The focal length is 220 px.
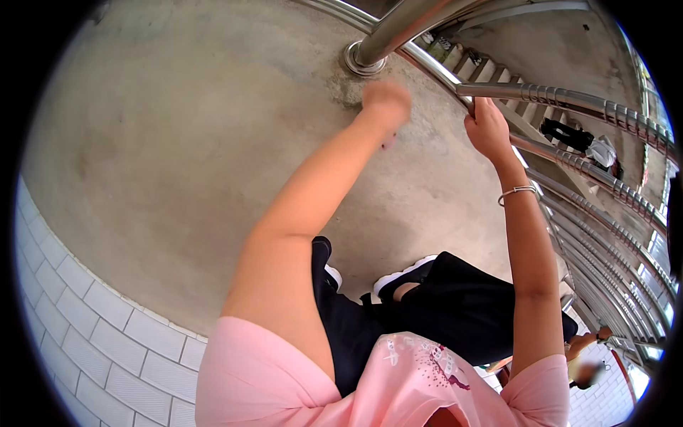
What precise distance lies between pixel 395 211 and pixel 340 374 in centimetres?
44.2

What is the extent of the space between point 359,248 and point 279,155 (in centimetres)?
30.7

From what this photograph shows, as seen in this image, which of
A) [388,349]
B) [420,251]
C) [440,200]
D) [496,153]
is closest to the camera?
[388,349]

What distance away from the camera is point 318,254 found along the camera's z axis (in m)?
0.363

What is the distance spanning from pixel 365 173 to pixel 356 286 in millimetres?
348

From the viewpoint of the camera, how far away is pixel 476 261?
737 mm

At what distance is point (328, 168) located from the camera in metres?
0.236

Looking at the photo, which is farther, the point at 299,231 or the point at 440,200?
the point at 440,200

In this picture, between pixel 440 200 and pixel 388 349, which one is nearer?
pixel 388 349

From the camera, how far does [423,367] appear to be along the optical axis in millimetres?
167

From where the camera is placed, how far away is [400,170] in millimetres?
486

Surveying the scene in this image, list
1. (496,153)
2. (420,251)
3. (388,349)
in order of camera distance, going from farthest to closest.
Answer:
(420,251)
(496,153)
(388,349)

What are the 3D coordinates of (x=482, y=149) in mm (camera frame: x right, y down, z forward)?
(200, -117, 274)

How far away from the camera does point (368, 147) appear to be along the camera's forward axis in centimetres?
26.3

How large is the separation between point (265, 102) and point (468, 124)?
0.375 metres

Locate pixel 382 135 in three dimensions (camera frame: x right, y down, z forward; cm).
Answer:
(4.3, -12.2, 27.4)

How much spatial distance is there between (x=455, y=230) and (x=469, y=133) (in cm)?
39.0

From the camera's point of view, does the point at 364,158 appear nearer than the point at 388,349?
No

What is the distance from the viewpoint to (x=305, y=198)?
0.223 metres

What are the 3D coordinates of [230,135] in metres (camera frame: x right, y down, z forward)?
(-0.248, -0.189, 0.377)

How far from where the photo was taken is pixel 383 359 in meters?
0.188

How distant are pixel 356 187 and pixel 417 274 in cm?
29.8

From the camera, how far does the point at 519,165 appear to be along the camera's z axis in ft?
0.784
